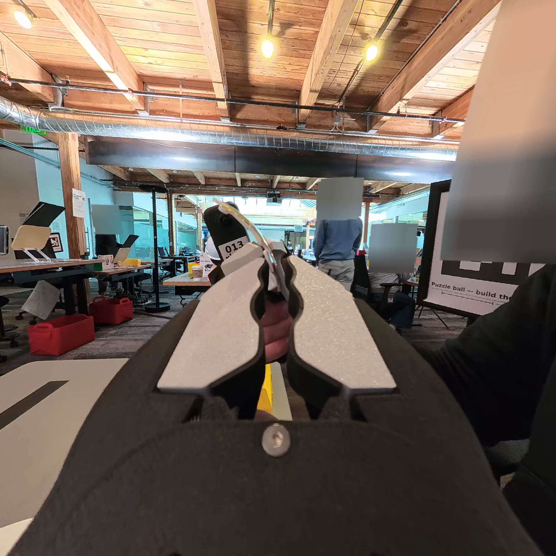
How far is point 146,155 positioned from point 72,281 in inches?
98.40

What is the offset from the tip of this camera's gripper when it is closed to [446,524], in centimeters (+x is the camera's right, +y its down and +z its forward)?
(2.8, 5.1, -10.4)

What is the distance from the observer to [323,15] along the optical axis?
7.990ft

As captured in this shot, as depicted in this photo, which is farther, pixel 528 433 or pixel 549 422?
pixel 528 433

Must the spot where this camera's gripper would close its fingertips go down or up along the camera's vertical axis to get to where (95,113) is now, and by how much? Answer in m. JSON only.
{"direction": "up", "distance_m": 2.436}

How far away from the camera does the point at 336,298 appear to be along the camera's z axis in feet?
0.310

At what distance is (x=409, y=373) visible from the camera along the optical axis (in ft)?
0.217

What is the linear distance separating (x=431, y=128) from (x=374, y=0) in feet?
8.843

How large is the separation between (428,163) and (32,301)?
667.8 cm

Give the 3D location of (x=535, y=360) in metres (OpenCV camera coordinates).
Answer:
(0.309, 0.099, 0.280)

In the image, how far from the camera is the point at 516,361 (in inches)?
11.52

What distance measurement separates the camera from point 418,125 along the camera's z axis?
4207 mm

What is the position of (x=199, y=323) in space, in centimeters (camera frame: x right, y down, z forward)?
(-2.8, 1.6, 8.3)

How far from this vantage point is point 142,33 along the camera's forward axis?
2.699 m

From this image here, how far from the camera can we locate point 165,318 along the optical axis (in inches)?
134.38

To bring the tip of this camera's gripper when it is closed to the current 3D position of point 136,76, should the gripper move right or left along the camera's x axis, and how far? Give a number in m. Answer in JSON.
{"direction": "left", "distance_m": 1.997}

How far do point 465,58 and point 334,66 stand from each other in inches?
64.20

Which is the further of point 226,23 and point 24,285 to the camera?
point 24,285

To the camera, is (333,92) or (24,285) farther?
(333,92)

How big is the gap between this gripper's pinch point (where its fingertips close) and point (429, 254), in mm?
599

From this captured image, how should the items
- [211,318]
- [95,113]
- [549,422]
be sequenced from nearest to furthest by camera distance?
[211,318] < [549,422] < [95,113]

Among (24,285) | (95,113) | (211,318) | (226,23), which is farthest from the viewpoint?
(95,113)

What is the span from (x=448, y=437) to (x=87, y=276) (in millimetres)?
3622

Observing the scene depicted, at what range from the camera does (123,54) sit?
296.7cm

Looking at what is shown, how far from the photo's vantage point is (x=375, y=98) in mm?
3753

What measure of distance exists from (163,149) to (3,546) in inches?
188.59

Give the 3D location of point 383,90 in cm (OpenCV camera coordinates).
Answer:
(160.8, -285.2, 354.3)
